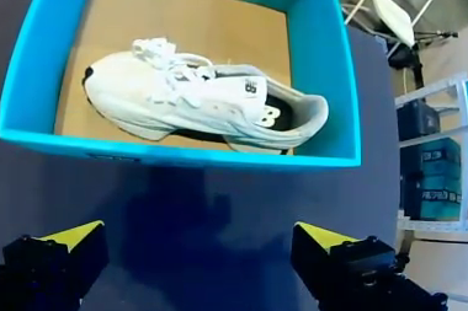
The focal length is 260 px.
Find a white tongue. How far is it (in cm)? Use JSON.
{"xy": [248, 91], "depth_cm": 25.8}
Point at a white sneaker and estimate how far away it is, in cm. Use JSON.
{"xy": [154, 91], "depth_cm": 27.1}
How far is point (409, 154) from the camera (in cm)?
113.7
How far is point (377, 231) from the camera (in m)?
0.413
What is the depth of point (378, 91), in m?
0.477
